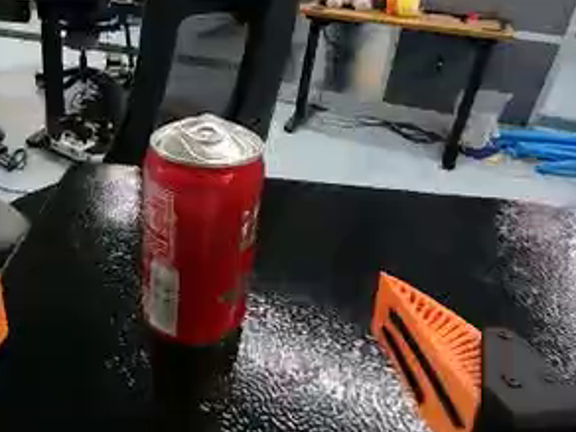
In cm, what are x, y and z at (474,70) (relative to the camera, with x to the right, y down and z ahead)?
(96.4, -77.6, 273.6)

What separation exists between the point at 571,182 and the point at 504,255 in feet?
9.330

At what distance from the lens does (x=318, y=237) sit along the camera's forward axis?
36.7 cm

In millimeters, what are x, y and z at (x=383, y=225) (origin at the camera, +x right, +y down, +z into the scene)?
(72, 8, 400)

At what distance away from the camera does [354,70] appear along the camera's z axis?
10.384ft

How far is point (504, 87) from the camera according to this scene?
3.022m

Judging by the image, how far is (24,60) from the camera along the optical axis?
11.490 ft

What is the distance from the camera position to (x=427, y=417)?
159mm

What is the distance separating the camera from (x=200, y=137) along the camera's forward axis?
20.0cm

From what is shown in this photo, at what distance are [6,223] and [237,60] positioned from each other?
37.1 centimetres

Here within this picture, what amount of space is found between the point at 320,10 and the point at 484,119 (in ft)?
3.731

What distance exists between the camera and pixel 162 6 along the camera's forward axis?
42.8cm

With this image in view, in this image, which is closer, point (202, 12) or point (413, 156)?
point (202, 12)

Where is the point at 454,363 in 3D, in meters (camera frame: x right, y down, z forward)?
(0.044, 0.041, 0.145)

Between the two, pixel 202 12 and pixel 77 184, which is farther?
pixel 202 12

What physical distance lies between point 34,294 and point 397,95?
10.250ft

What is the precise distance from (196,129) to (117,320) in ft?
0.395

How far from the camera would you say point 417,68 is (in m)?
3.046

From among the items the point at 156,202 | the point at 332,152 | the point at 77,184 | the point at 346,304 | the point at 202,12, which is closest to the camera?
the point at 156,202

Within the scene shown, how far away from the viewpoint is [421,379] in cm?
16.2

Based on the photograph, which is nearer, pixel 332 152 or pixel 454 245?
pixel 454 245

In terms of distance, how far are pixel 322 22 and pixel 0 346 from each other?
2.845 meters

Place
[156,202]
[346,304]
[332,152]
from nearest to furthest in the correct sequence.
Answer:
[156,202]
[346,304]
[332,152]
